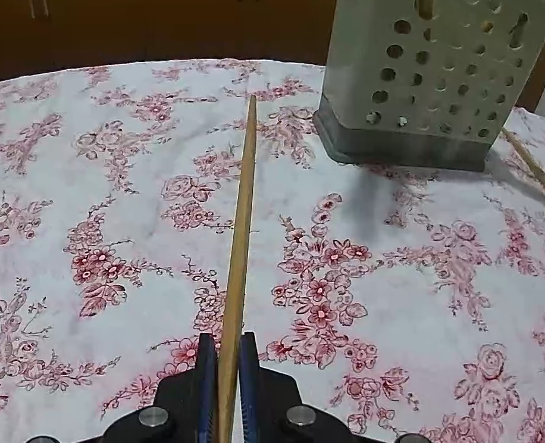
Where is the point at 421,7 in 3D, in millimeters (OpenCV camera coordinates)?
(77, -107, 150)

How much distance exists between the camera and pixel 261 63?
313mm

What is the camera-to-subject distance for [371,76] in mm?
182

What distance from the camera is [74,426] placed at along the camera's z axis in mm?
97

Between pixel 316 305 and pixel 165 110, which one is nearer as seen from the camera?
pixel 316 305

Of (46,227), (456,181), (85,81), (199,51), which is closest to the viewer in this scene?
(46,227)

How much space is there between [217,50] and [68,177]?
1.25 metres

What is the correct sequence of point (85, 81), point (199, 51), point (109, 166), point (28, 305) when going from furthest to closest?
point (199, 51) > point (85, 81) > point (109, 166) > point (28, 305)

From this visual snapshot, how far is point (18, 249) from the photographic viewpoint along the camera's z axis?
0.14 meters

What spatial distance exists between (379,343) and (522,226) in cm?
15.2

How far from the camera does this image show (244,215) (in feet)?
0.54

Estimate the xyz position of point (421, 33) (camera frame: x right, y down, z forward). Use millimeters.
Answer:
(79, -98, 162)

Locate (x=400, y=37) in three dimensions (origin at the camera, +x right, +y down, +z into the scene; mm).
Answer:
(67, -94, 163)

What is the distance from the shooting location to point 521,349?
0.462 ft

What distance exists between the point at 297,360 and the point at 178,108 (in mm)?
189

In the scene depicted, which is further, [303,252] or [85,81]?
[85,81]

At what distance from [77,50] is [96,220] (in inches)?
53.15

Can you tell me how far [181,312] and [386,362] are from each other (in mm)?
83

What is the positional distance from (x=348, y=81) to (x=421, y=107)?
0.05 metres

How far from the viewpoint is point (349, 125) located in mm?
206

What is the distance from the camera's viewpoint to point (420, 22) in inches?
6.18

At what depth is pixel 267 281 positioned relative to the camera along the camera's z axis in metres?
0.15

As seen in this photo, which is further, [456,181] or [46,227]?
[456,181]
